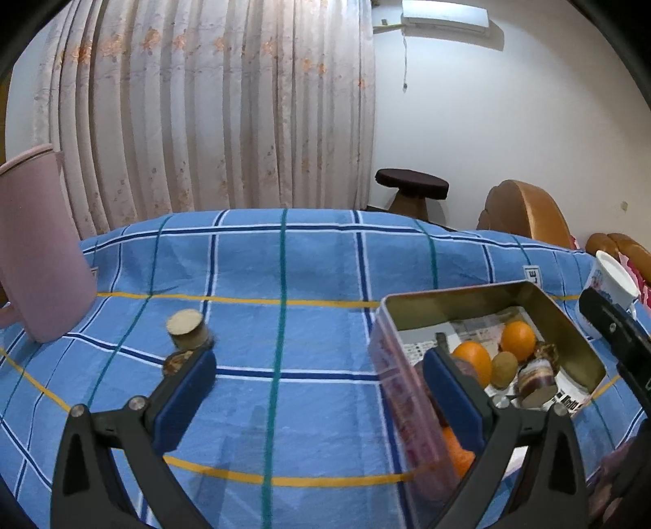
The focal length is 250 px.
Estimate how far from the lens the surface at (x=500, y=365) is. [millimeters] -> Roughly 150 millimeters.
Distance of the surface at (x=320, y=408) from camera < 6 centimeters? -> No
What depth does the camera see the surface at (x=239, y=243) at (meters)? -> 0.250 meters.
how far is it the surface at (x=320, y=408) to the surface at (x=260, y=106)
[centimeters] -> About 126.1 centimeters, straight-line.
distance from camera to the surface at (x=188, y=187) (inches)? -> Close to 35.4 inches.
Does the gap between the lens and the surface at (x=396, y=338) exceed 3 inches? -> Yes
